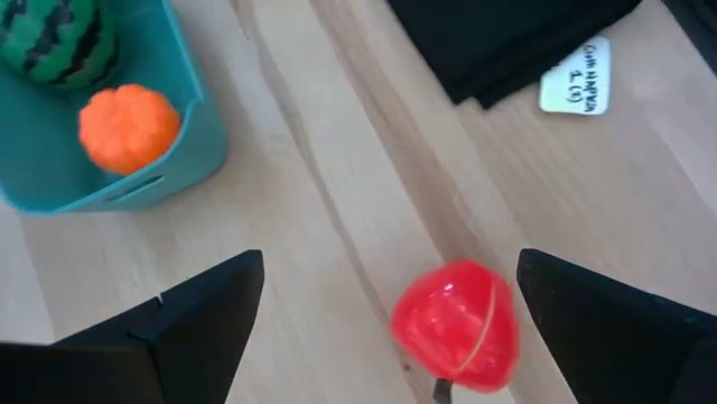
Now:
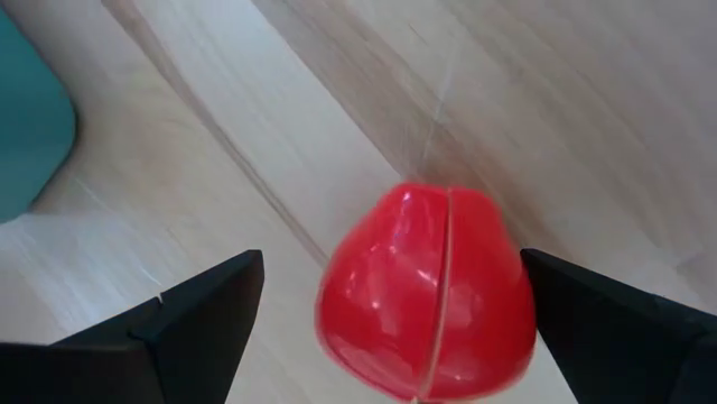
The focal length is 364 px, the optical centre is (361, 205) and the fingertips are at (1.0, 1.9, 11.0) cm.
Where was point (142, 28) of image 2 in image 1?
[296, 119]
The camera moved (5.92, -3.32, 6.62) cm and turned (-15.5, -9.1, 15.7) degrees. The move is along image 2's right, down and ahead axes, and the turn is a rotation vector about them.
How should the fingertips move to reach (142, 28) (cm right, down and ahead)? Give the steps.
In image 1: (296, 119)
Lens distortion: small
Corrected for the turn = (296, 119) rotated by (15.5, 9.1, -15.7) degrees = (314, 25)
Disparity in x = 314 - 142 = 172 px
Pixels from centre = 314 - 361 = -47 px
Depth = (focal length * move right - pixels from centre * move ahead) / disparity = (364 * 5.92 - (-47) * 6.62) / 172 = (2154.88 - (-311.14)) / 172 = 2466.02 / 172 = 14.3 cm
Right of the camera = (x - centre x) * depth / focal length = (142 - 361) * 14.3 / 364 = -8.6 cm
Down from the camera = (y - centre y) * depth / focal length = (28 - 205) * 14.3 / 364 = -7.0 cm
Offset = (right, down, depth) - fingertips = (-8.6, -7.0, 14.3) - (1.0, 1.9, 11.0) = (-9.6, -8.9, 3.3) cm
Would closing now pinch that exact spot? no
